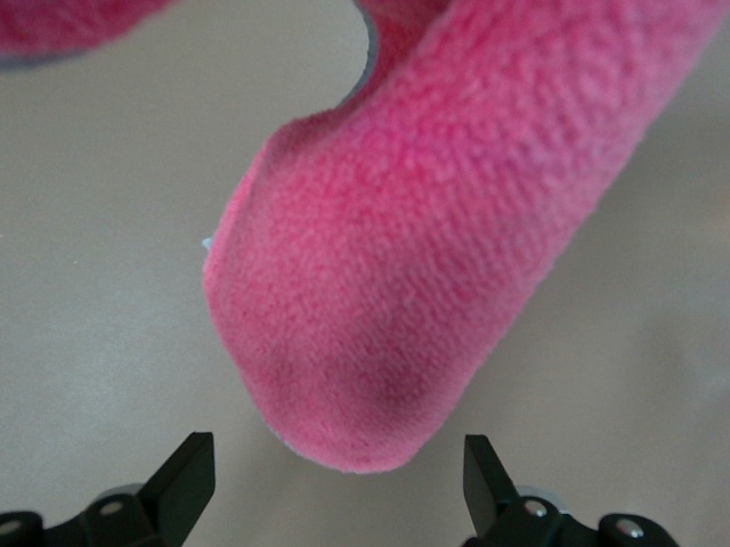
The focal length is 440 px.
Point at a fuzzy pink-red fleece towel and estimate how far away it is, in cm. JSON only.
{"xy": [394, 227], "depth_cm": 6.9}
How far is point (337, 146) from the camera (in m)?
0.076
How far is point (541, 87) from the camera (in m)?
0.050
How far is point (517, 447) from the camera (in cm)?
39.4
